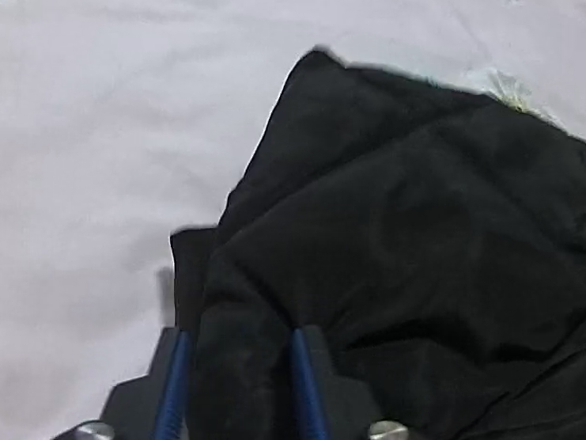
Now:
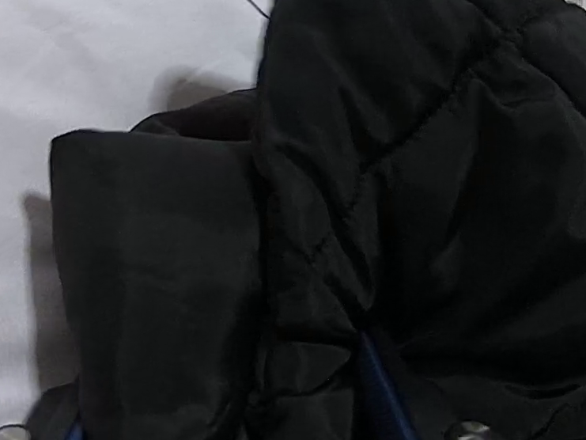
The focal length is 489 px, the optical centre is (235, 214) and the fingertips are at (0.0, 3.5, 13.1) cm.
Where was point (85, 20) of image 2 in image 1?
[189, 153]
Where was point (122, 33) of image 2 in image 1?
[215, 158]
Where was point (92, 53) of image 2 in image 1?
[198, 175]
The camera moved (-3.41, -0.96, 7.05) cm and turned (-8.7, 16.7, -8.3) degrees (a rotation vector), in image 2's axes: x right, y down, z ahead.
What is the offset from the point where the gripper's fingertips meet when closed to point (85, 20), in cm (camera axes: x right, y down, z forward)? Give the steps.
In image 1: (189, 153)
Lens distortion: too large to triangulate
Depth ≈ 14.5 cm
Right of the camera ≈ -4.9 cm
Down from the camera ≈ -6.3 cm
From the fingertips = (right, down, depth) − fingertips = (-4.9, -6.3, 14.5) − (0.0, 3.5, 13.1) = (-4.9, -9.8, 1.4) cm
Between the fingers? no
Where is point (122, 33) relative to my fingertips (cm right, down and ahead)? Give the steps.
In image 1: (215, 158)
Lens distortion: too large to triangulate
Depth ≈ 15.2 cm
Right of the camera ≈ -3.8 cm
Down from the camera ≈ -6.0 cm
From the fingertips = (right, down, depth) − fingertips = (-3.8, -6.0, 15.2) − (0.0, 3.5, 13.1) = (-3.8, -9.5, 2.1) cm
Between the fingers? no
